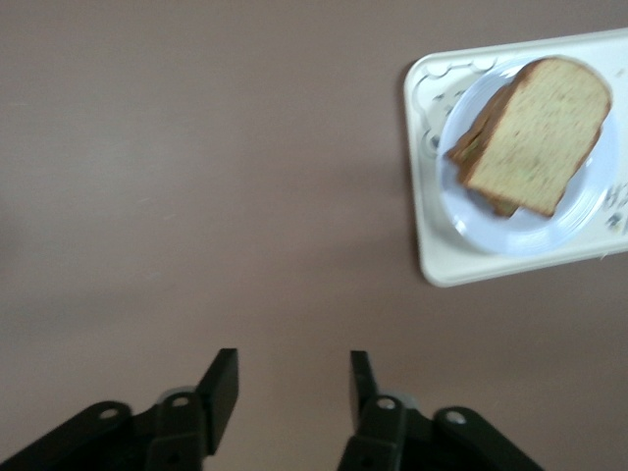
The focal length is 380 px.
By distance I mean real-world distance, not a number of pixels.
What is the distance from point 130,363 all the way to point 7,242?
186 mm

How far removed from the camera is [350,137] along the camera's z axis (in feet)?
1.424

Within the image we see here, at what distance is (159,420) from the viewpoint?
10.7 centimetres

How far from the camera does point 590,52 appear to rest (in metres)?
0.451

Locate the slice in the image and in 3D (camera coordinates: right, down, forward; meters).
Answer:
(538, 133), at (0.221, -0.106, 0.376)

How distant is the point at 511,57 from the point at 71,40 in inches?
18.85

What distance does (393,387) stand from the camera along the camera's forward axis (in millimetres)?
497

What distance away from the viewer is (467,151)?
0.401 m

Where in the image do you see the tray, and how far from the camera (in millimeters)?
(442,264), 473 millimeters

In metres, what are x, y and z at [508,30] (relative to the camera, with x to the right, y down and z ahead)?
(0.222, -0.242, 0.436)

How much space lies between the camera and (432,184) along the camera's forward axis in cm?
45.6

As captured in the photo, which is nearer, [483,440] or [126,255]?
[483,440]

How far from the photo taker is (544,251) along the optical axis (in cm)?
48.7

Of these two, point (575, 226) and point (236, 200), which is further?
point (575, 226)

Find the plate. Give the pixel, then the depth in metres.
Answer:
(579, 221), 0.487 metres

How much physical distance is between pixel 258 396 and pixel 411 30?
46.9 centimetres

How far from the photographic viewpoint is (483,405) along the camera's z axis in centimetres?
51.8

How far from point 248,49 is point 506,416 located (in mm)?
575

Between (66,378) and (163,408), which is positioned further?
(66,378)

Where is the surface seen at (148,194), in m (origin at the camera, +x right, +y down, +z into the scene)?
(-0.185, -0.049, 0.415)
